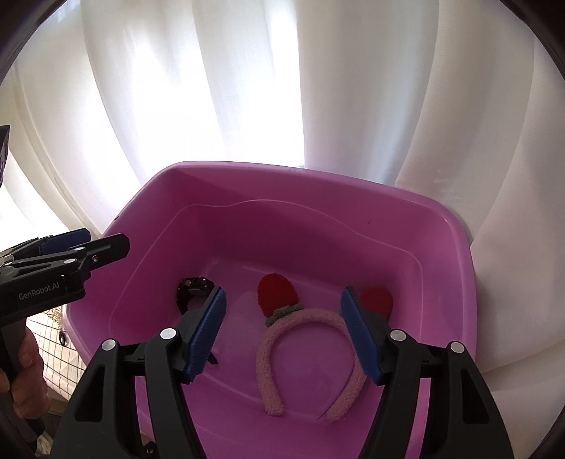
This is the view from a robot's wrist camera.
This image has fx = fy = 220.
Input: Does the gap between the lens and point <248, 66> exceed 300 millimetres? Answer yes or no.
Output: no
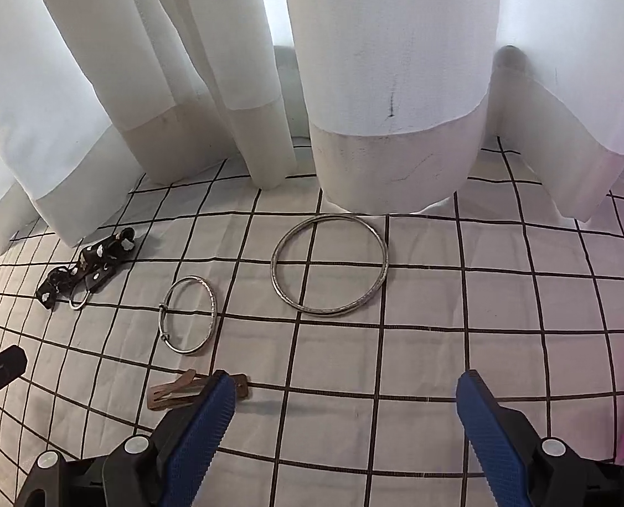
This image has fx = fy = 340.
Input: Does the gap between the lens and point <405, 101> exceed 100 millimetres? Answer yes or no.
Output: yes
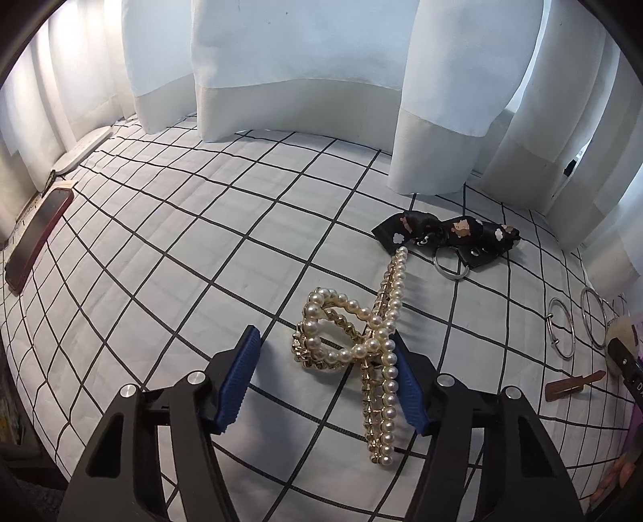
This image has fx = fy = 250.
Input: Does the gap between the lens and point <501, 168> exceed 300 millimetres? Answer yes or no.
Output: no
